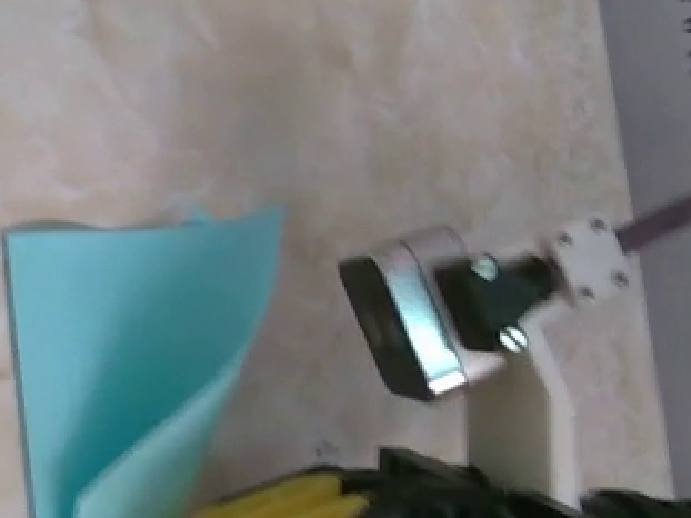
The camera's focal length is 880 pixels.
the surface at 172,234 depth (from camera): 0.254 metres
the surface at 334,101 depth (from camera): 0.344 metres
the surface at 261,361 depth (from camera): 0.285 metres
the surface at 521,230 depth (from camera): 0.493 metres
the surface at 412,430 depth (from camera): 0.364 metres
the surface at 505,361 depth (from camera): 0.220 metres
